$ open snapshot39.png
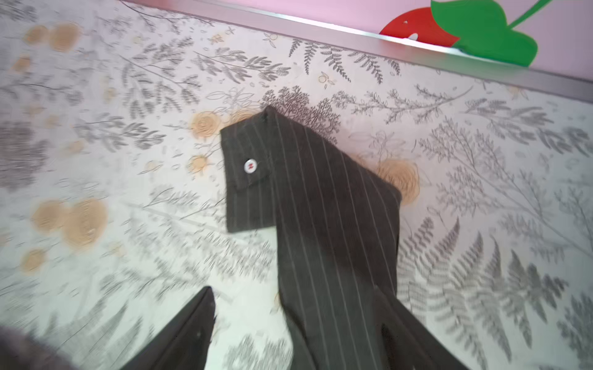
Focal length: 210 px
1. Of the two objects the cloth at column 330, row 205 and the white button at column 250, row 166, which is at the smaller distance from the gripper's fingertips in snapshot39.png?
cloth
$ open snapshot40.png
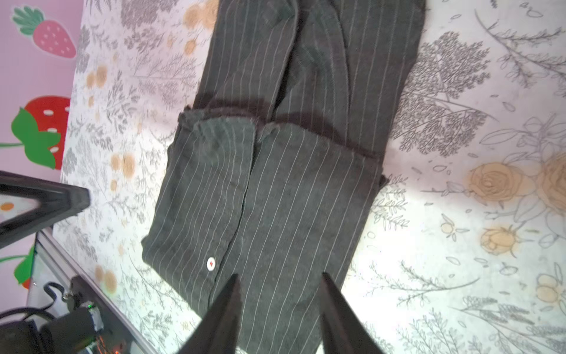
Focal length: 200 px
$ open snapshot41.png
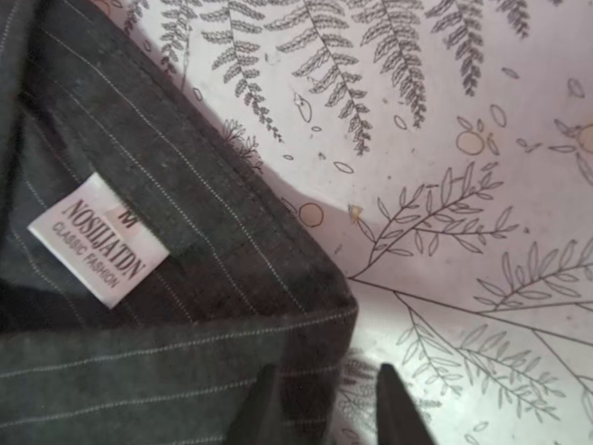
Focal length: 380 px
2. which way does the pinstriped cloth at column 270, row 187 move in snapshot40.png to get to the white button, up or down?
down
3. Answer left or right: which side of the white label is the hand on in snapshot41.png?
right
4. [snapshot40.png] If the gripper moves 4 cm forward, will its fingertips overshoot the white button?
no
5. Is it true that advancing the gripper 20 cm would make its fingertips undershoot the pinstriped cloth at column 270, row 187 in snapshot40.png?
no
